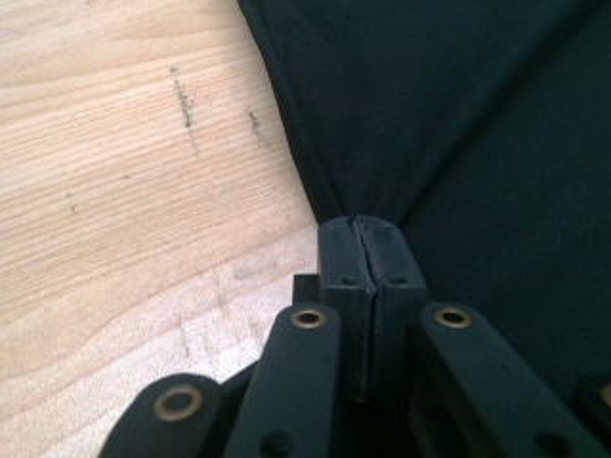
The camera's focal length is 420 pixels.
Relative to the camera, the surface at [503, 235] sits at a depth of 11 cm.
Between the surface at [233, 336] and the surface at [92, 184], the nearer to the camera turns out to be the surface at [233, 336].
Measured from the camera, the surface at [522, 77] is 14 cm away.
